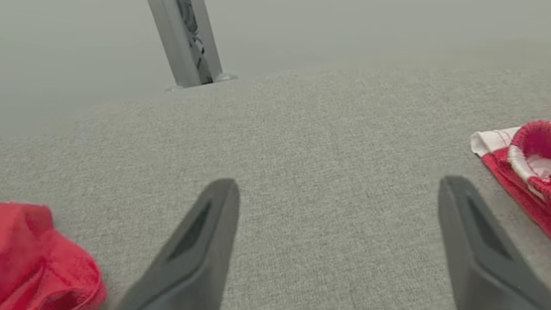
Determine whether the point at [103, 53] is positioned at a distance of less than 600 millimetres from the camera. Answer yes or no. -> no
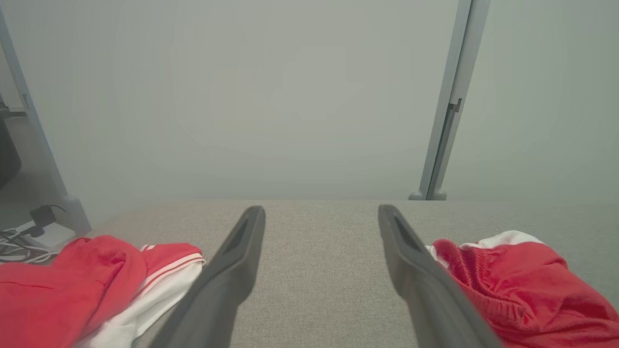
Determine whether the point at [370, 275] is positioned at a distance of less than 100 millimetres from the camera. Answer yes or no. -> no
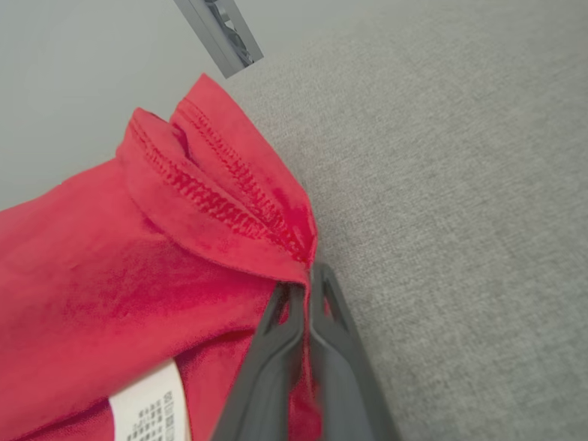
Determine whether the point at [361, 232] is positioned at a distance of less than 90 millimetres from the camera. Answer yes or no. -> no
